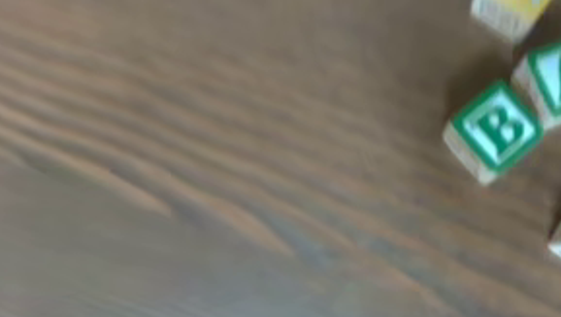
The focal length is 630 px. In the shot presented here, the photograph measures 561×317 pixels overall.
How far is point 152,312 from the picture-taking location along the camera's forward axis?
0.297 m

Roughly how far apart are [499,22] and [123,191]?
19.4 centimetres

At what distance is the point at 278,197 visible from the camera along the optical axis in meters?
0.298

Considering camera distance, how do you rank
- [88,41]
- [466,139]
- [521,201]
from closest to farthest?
[466,139], [521,201], [88,41]

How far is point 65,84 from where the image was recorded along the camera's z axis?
323mm

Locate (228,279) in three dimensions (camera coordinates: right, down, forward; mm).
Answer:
(-23, 55, 295)

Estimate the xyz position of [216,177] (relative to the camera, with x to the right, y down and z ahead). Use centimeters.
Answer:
(-2.9, 0.9, 30.4)

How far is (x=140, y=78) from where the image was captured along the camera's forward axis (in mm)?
318

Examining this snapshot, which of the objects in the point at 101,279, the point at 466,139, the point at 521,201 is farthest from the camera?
the point at 101,279

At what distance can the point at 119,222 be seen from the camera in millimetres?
307

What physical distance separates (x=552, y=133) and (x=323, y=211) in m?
0.114

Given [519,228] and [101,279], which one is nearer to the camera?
[519,228]

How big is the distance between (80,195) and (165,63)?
0.075 m

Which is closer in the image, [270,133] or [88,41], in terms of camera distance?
[270,133]

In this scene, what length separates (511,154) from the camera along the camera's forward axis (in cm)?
25.6

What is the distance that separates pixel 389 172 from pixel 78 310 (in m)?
0.155

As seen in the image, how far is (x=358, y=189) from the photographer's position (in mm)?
293

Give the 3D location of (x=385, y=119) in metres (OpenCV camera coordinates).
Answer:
(0.050, -0.019, 0.297)

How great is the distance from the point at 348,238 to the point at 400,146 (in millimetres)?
49

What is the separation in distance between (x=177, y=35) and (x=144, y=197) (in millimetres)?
81

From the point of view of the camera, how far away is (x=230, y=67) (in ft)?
1.026

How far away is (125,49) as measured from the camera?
0.322m
